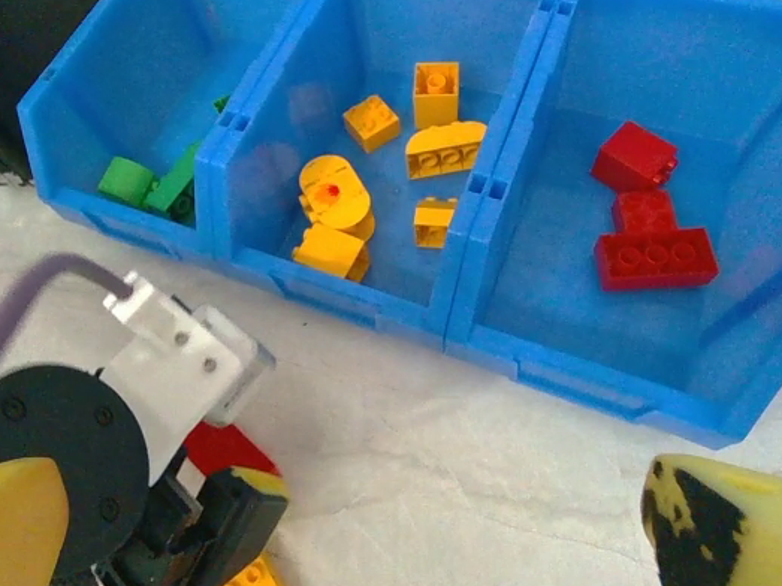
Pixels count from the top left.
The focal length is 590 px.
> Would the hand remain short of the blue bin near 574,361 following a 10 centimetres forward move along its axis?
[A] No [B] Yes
[B] Yes
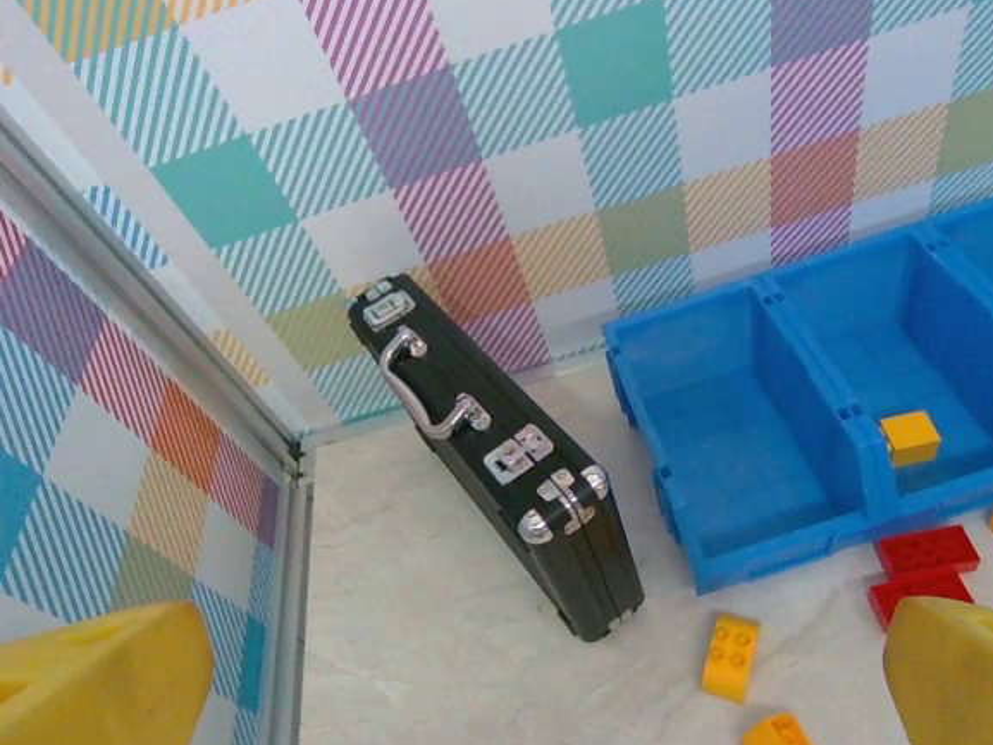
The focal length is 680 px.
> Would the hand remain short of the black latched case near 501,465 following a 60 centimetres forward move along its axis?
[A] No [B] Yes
[A] No
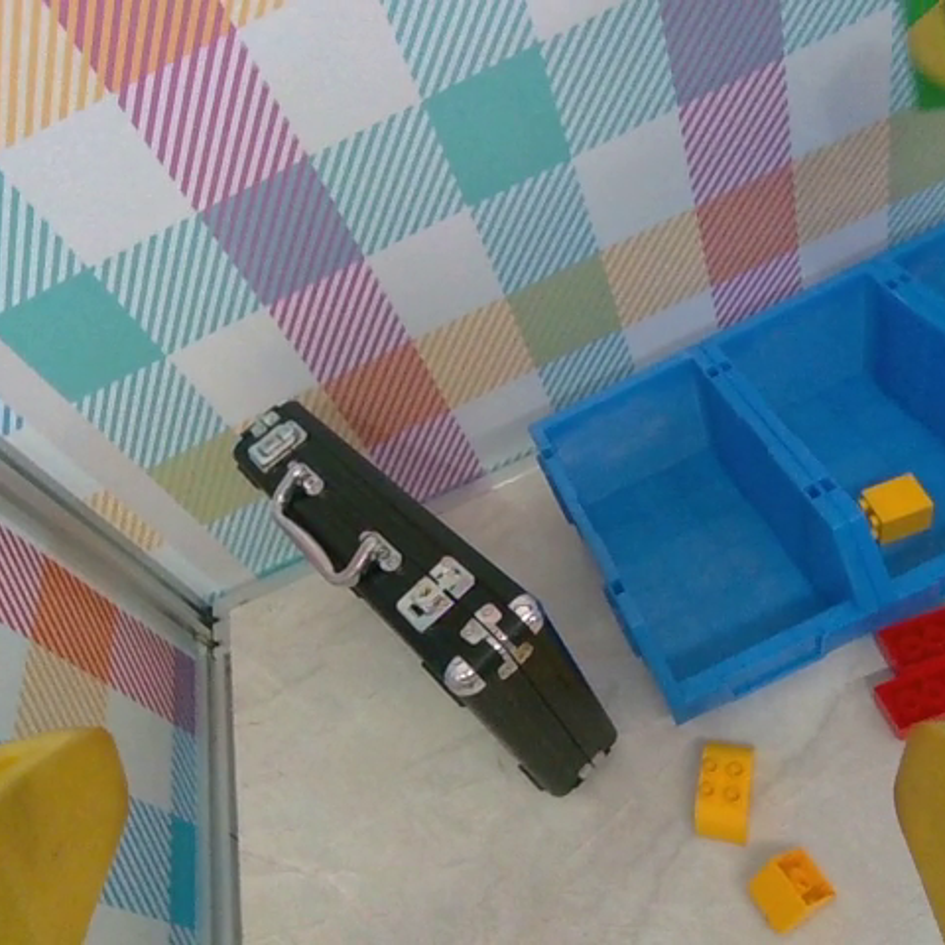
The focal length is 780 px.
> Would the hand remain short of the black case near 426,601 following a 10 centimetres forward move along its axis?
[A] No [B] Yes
[B] Yes
